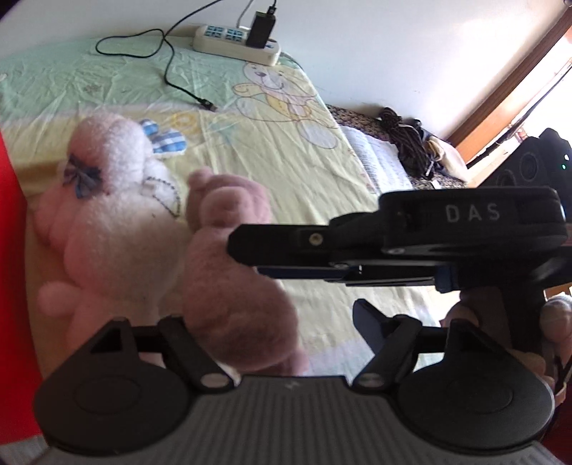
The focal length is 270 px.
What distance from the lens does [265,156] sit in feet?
0.96

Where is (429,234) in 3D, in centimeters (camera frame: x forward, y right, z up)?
(7.0, 3.9, 0.1)

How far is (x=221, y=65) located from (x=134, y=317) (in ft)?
1.35

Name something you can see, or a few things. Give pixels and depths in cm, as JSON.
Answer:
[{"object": "rabbit", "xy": [118, 214], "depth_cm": 11.6}, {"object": "bear", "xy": [228, 258], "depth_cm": 10.6}, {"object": "power strip", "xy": [235, 44], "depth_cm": 37.3}]

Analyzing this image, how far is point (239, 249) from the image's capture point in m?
0.10

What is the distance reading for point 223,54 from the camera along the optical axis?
382mm

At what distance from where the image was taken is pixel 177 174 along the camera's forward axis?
230 millimetres

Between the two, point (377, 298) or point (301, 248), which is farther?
point (377, 298)

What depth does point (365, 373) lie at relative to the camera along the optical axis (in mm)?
62

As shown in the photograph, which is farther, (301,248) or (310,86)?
(310,86)

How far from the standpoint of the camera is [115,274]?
0.11 metres

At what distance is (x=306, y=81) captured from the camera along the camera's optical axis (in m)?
0.45

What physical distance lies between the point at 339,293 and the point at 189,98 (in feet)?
0.98

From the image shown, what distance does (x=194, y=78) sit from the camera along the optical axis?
0.32m

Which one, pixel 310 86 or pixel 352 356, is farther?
pixel 310 86

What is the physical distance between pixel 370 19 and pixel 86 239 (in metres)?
0.70

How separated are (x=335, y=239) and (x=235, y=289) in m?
0.04

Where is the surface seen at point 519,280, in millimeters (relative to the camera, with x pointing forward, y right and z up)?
(92, 107, -21)
